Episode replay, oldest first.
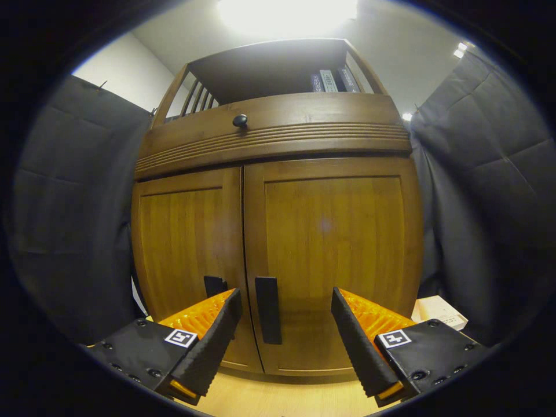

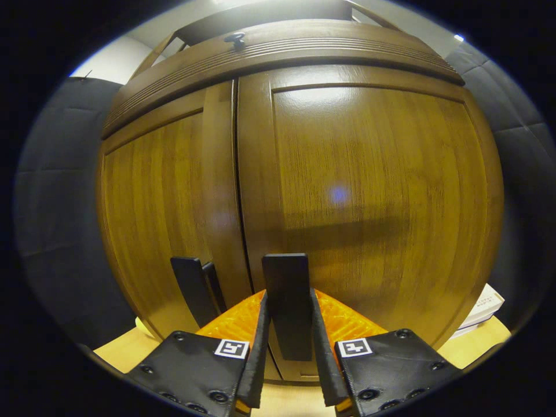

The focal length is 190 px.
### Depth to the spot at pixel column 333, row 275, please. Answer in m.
About 0.143 meters from the camera.

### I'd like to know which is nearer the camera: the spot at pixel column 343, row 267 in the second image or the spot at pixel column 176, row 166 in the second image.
Should be the spot at pixel column 343, row 267 in the second image.

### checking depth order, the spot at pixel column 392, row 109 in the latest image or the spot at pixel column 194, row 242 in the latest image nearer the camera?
The spot at pixel column 392, row 109 in the latest image is in front.

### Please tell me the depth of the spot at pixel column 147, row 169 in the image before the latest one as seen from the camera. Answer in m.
Maybe 0.329 meters.

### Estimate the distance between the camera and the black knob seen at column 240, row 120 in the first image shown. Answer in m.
Roughly 0.283 meters from the viewpoint.

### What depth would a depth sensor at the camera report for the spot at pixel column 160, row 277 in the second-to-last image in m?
0.309 meters.

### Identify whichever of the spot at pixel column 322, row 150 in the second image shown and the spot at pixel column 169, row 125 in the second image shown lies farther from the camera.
It's the spot at pixel column 169, row 125 in the second image shown.

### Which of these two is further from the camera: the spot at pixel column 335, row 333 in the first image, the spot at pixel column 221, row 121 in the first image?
The spot at pixel column 221, row 121 in the first image, by depth.

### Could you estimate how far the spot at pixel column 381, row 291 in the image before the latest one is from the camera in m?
The depth is 0.230 meters.

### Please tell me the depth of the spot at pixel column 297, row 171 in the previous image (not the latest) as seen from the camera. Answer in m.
The depth is 0.271 meters.

